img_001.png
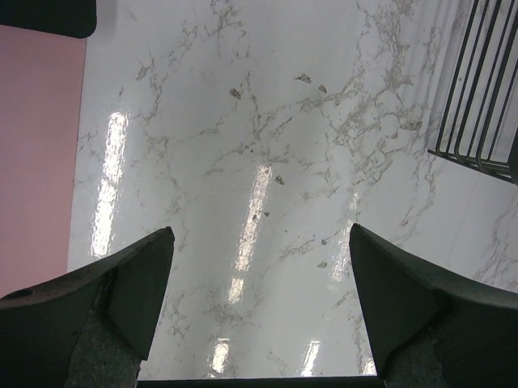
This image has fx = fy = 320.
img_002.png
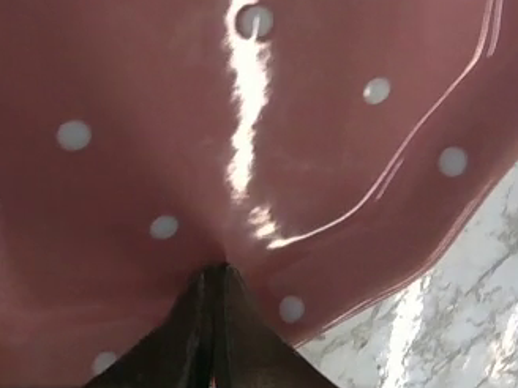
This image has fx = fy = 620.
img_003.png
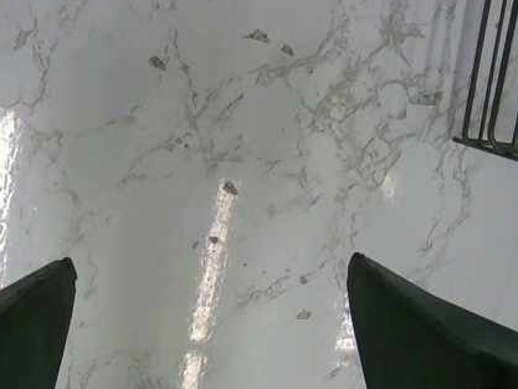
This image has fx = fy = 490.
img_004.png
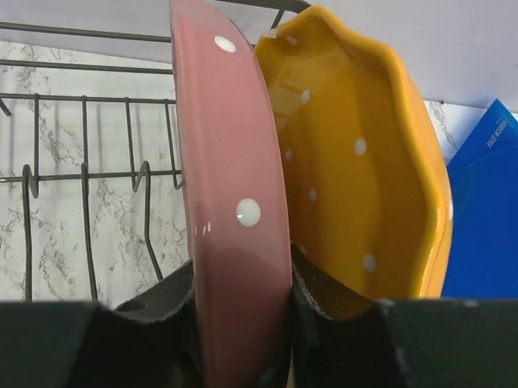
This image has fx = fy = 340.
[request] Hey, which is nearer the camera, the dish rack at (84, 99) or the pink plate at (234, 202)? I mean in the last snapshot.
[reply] The pink plate
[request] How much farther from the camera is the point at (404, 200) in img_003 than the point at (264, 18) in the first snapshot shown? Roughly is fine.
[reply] 9 cm
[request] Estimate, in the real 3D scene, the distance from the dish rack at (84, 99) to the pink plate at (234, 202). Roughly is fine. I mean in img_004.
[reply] 24 cm
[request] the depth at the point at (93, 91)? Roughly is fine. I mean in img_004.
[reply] 27 cm
